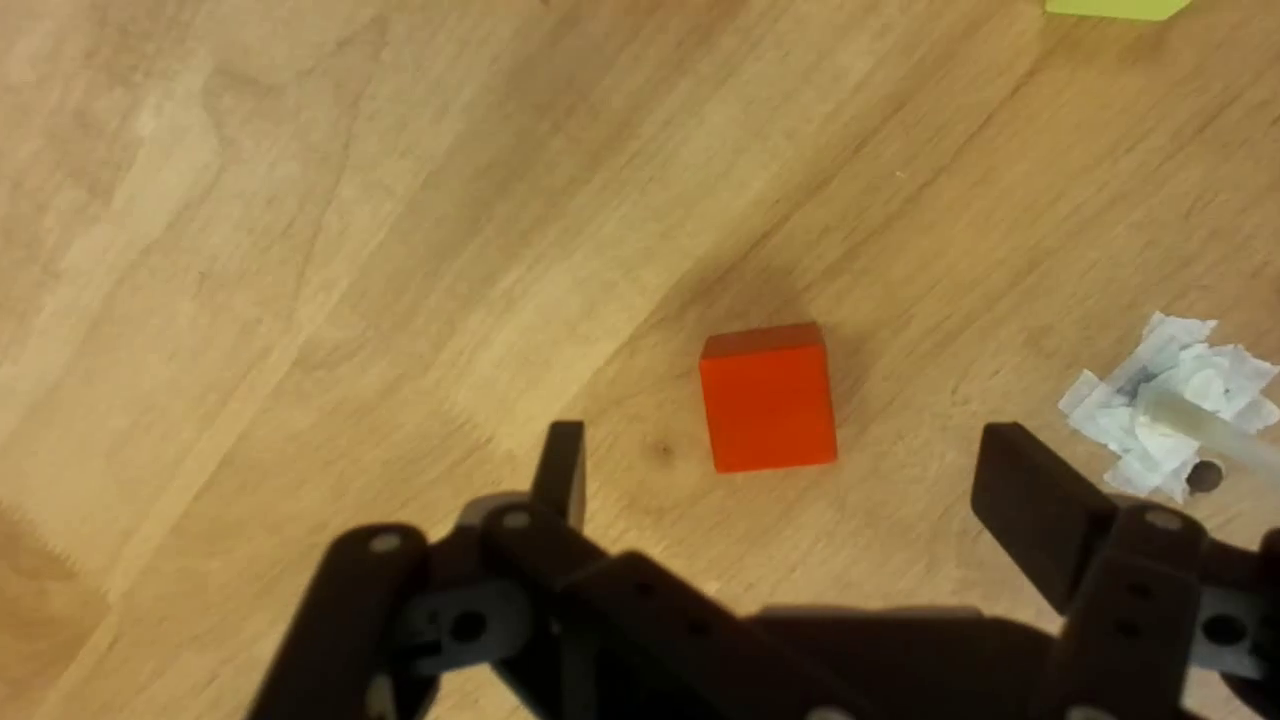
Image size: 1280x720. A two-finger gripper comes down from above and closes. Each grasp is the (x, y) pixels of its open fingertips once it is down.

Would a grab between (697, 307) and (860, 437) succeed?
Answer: Yes

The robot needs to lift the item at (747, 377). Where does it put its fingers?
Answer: [[674, 397], [866, 375]]

